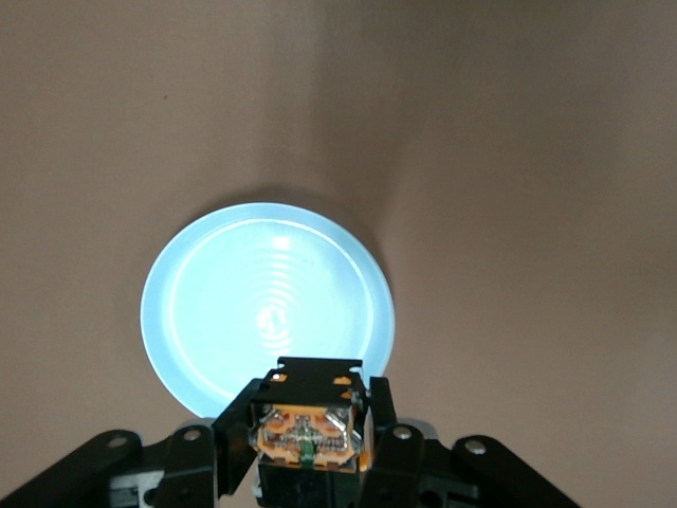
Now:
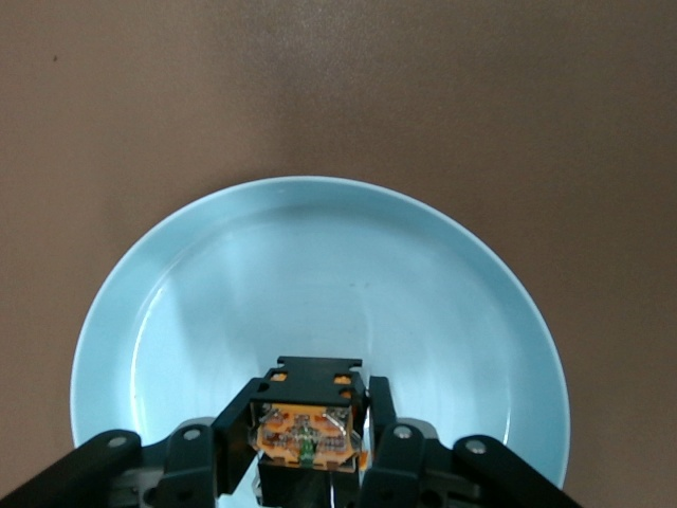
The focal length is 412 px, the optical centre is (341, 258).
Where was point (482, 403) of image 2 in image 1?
[355, 332]
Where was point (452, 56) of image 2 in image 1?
[382, 160]
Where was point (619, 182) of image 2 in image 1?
[444, 241]
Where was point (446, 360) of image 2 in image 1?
[343, 308]
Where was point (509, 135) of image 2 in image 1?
[399, 206]
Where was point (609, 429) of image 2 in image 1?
[412, 355]
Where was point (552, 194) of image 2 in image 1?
[412, 239]
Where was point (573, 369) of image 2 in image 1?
[402, 324]
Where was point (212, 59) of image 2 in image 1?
[257, 124]
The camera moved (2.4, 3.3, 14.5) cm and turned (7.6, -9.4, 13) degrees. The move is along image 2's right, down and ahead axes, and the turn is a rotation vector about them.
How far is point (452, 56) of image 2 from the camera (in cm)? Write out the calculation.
Same point in image 1: (382, 160)
Lens distortion: small
Corrected for the turn = (382, 160) rotated by (-7.6, 9.4, -13) degrees = (432, 200)
Parallax in y = 200 - 56 = 144 px
Pixels from centre = 200 - 258 = -58 px
Depth = (focal length * move down - pixels from centre * move ahead) / parallax = (412 * 3.3 - (-58) * 14.5) / 144 = (1359.6 - (-841)) / 144 = 2200.6 / 144 = 15.3 cm
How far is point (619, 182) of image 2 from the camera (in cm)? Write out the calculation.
Same point in image 1: (444, 241)
Lens distortion: small
Corrected for the turn = (444, 241) rotated by (-7.6, 9.4, -13) degrees = (518, 264)
Parallax in x = 518 - 619 = -101 px
Pixels from centre = 518 - 341 = 177 px
Depth = (focal length * move right - pixels from centre * move ahead) / parallax = (412 * 2.4 - 177 * 14.5) / (-101) = (988.8 - 2566.5) / (-101) = -1577.7 / (-101) = 15.6 cm
